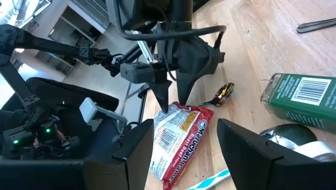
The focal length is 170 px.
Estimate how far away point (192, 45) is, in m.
0.235
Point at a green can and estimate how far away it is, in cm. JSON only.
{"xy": [300, 95], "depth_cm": 16.7}
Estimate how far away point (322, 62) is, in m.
0.209
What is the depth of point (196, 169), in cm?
25.3
